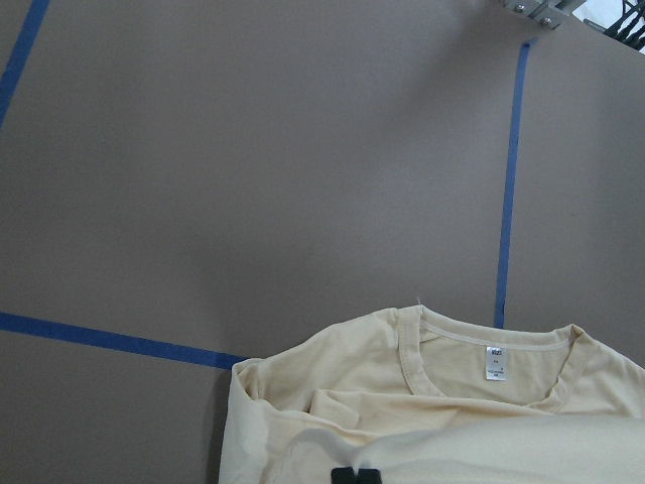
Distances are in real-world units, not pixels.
### Length of the straight line joining point (110, 442) and point (120, 312)?
roughly 7.7 cm

### Seen from the camera, which is farther off, point (572, 404) or point (242, 372)?
It would be point (572, 404).

### Distance of point (377, 203) from the lens?
About 36.5 cm from the camera.

### What is the direct line distance between point (47, 67) and point (572, 404)?
Just about 44.8 cm.

